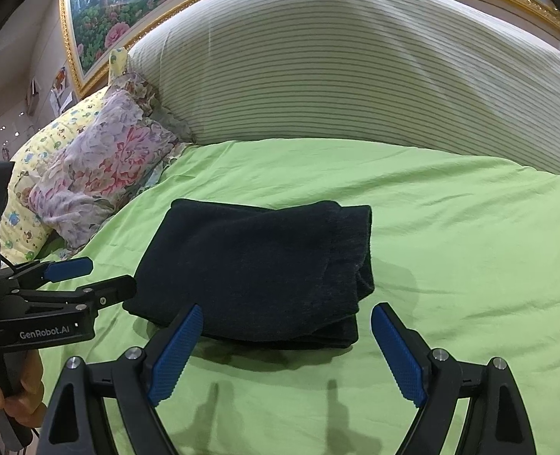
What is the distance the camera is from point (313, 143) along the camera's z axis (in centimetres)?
37.9

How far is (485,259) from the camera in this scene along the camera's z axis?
0.188 meters

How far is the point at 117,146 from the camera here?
0.405m

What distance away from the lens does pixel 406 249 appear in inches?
9.14

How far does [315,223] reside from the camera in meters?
0.190

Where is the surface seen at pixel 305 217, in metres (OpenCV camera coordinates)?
(0.021, -0.009, 0.195)

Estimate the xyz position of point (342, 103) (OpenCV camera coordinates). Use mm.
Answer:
(100, -204, 341)

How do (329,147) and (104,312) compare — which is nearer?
(104,312)

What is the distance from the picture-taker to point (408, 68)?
0.257 meters

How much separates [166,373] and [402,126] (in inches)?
16.31

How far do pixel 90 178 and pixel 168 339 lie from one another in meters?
0.484

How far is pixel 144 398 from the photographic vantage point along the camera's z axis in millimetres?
47

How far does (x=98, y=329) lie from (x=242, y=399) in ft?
0.635

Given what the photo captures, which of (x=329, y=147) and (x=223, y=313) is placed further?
(x=329, y=147)

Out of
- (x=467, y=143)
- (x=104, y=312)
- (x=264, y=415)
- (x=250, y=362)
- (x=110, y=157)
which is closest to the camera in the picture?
(x=264, y=415)

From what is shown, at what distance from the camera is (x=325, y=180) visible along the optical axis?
1.049 ft

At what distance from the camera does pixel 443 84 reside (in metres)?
0.248

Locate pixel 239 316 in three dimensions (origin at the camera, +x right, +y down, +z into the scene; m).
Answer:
(-0.030, 0.065, 0.163)

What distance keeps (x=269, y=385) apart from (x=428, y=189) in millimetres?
303

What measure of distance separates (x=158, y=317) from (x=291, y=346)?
0.119 metres

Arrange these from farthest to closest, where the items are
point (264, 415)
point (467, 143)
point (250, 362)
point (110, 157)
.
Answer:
1. point (110, 157)
2. point (467, 143)
3. point (250, 362)
4. point (264, 415)

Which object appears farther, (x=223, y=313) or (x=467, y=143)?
(x=467, y=143)

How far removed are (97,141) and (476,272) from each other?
2.233 feet
